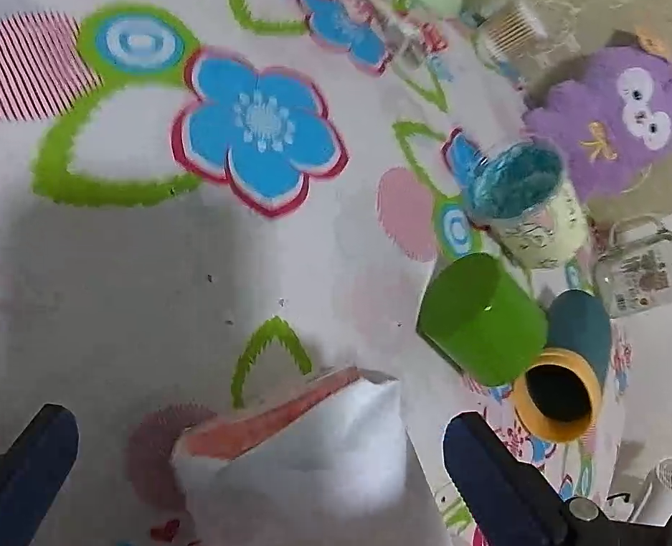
How far is the spot at pixel (277, 219) from where the picture was taken? Answer: Around 17.9 cm.
Depth reading at the spot at pixel (153, 223)? Answer: It's about 14.3 cm away.
What distance is the spot at pixel (221, 171) from the camera at? Answer: Around 16.7 cm.
Of the spot at pixel (32, 44) and the spot at pixel (461, 195), which has the smaller depth? Answer: The spot at pixel (32, 44) is nearer.
